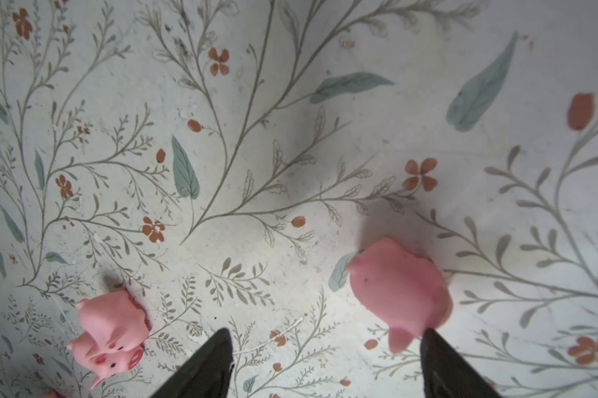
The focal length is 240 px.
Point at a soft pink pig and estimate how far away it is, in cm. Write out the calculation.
Pixel: (110, 316)
Endpoints: (106, 294), (120, 350)
Size in the image = √((120 - 106)² + (350 - 294)²) = 58 px
True size ≈ 3.9 cm
Distance from the camera = focal length × true size / size in the image = 240 × 3.9 / 58 = 16.1 cm
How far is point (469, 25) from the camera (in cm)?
8.2
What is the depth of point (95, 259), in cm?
18.3
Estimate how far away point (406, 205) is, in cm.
10.7
